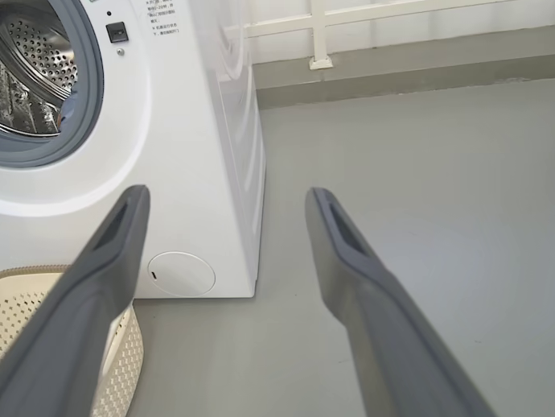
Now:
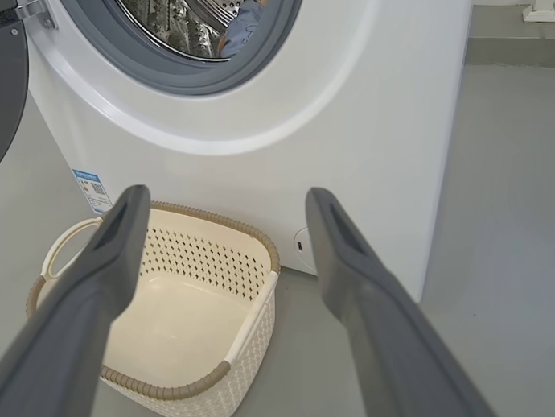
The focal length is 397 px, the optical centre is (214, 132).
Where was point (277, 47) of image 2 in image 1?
[94, 120]
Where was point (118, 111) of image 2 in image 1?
out of view
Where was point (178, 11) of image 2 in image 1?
[20, 95]
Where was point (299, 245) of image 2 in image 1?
[153, 274]
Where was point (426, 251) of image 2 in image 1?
[237, 253]
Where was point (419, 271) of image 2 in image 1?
[238, 271]
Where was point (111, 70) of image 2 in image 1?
out of view
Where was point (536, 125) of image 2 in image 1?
[326, 144]
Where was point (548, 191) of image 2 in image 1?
[335, 192]
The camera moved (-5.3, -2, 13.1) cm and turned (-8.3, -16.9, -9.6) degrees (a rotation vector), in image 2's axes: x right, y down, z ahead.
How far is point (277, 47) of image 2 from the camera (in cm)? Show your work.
Same point in image 1: (94, 120)
Lens distortion: small
With the camera's turn undone = (94, 120) rotated by (8.3, 16.9, 9.6) degrees = (222, 54)
Parallax in x = 222 − 277 = -55 px
Pixels from centre = 222 − 214 = 8 px
Depth = (focal length × move right − pixels from centre × move ahead) / parallax = (397 × (-5.3) − 8 × 13.1) / (-55) = (-2104.1 − 104.8) / (-55) = -2208.9 / (-55) = 40.2 cm
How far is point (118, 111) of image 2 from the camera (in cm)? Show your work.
Same point in image 1: out of view, so can't triangulate
Depth by eye ≈ 55.5 cm
